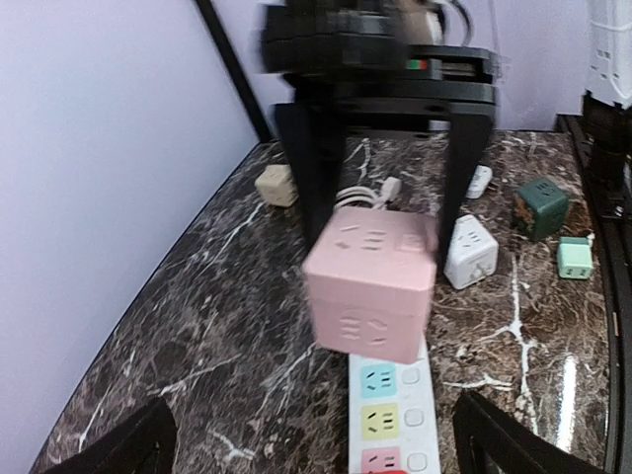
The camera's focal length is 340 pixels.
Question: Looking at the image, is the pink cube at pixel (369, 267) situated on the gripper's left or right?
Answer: right

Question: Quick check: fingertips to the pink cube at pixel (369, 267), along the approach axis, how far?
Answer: 6.9 centimetres

